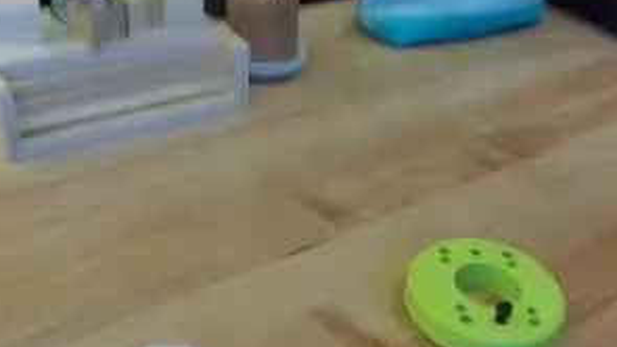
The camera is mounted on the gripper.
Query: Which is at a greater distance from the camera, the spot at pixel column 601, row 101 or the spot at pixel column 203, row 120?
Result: The spot at pixel column 601, row 101 is the farther one.
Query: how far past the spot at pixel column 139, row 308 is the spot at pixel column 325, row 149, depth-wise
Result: Depth difference is 161 mm.
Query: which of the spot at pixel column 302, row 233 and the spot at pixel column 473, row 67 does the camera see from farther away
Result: Probably the spot at pixel column 473, row 67.
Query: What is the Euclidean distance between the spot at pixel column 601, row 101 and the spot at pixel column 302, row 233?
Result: ~356 mm
